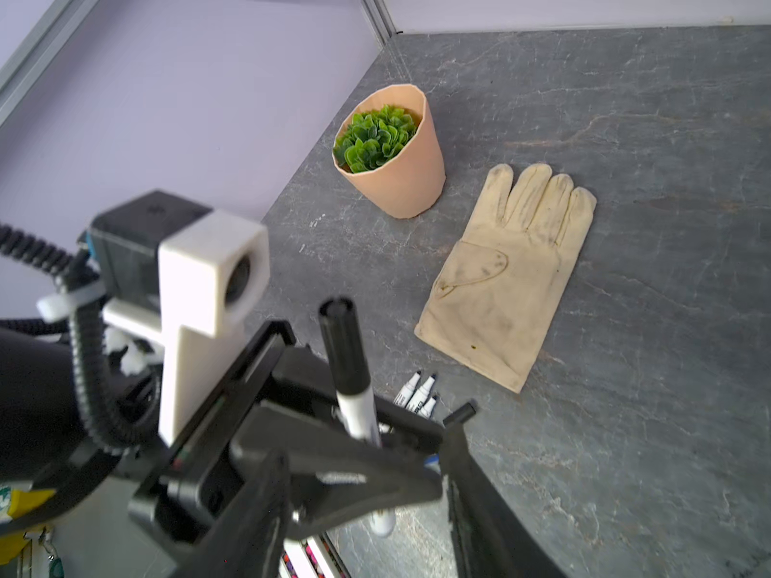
[request] A robot must accept the correct claim about distance to the camera. Which does it accept: the black cap located at [340, 332] is nearer or the glove located at [498, 287] is nearer?
[reply] The black cap is nearer.
[request] Is pulling the glove located at [498, 287] to the left in the photo a way to move it away from the black cap located at [340, 332]?
[reply] No.
[request] A list of the two items meant to run from left to right was accidentally written right to left. Which item heads that mistaken list, the glove located at [498, 287] or the black cap located at [340, 332]?
[reply] The glove.
[request] Flicking between left and right images of a stereo camera here, which would appear to jump more: the glove located at [498, 287] or the black cap located at [340, 332]?
[reply] The black cap.
